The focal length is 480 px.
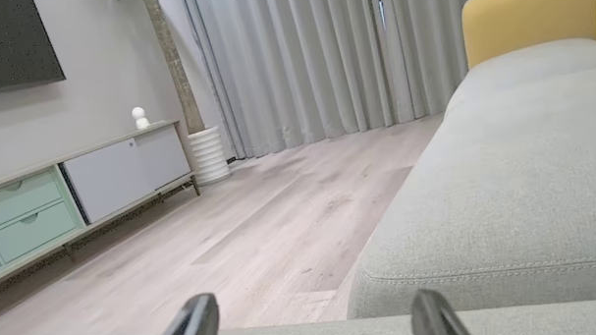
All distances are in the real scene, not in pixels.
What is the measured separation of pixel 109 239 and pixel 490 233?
2.56 metres

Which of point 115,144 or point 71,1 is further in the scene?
point 71,1

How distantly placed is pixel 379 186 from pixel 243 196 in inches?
35.25

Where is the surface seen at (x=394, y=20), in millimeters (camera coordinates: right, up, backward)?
(645, 963, -3478)

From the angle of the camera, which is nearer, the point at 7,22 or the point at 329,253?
the point at 329,253

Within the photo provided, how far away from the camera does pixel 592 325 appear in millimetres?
279

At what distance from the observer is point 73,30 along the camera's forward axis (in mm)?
2970

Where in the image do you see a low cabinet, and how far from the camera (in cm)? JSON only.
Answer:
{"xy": [24, 214], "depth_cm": 207.9}

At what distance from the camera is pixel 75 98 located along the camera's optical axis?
113.00 inches

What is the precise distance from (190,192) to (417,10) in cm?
192.4

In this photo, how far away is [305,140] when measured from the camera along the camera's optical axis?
3.94 m

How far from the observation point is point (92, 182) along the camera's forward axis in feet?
7.88

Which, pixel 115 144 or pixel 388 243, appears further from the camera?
pixel 115 144

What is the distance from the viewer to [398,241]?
1.868 ft

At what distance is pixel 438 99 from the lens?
3475 millimetres

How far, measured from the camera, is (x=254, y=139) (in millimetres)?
4075

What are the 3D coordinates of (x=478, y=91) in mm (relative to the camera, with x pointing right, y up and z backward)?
(558, 228, -1559)

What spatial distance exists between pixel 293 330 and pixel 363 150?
2.68 meters
